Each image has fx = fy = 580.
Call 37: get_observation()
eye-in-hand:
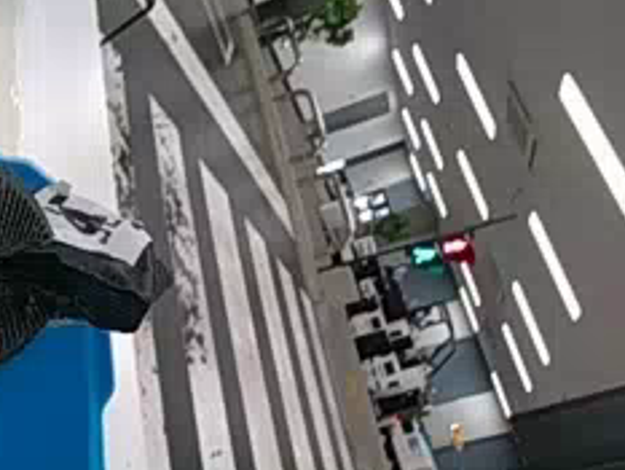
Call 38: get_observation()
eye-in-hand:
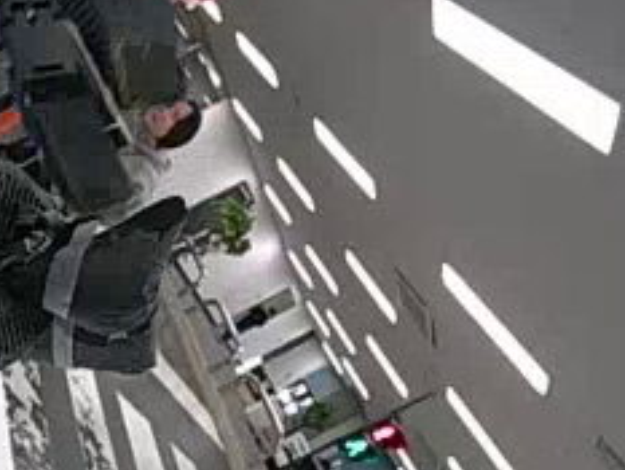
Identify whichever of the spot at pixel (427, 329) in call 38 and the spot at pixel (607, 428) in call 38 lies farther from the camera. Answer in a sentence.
The spot at pixel (427, 329) in call 38 is the farther one.

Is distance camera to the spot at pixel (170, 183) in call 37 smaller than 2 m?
no

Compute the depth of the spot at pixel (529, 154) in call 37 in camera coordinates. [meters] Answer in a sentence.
The camera is 6.08 m from the spot at pixel (529, 154) in call 37.

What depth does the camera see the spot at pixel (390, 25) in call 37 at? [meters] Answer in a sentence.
The camera is 8.08 m from the spot at pixel (390, 25) in call 37.

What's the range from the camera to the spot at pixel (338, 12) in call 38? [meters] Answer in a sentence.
I'd estimate 4.71 m.

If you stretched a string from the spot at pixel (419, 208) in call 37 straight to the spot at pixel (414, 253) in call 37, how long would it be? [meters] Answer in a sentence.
It comes to 1.28 m.

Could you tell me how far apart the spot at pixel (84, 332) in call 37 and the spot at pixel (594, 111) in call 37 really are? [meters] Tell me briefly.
Around 4.78 m.

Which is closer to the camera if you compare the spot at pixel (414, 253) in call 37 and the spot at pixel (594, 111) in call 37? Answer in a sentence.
The nearer one is the spot at pixel (594, 111) in call 37.

